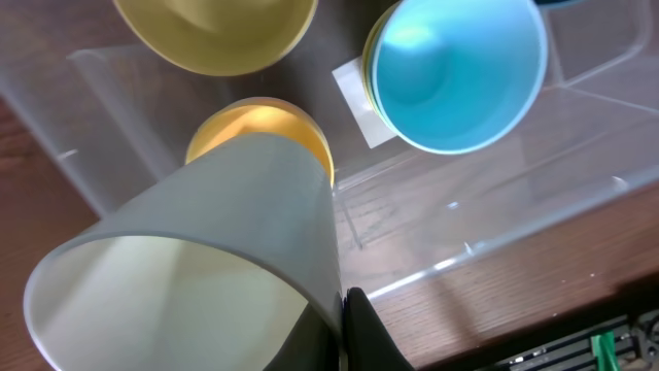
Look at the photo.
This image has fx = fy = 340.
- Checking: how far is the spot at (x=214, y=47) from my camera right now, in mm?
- About 230 mm
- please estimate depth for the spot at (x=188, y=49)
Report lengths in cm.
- About 21.5 cm
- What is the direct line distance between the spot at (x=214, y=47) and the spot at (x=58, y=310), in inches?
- About 7.5 in
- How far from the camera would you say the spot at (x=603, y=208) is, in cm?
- About 32.0 cm
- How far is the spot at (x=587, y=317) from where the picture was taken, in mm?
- About 354 mm
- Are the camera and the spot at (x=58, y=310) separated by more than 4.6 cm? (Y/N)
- Y
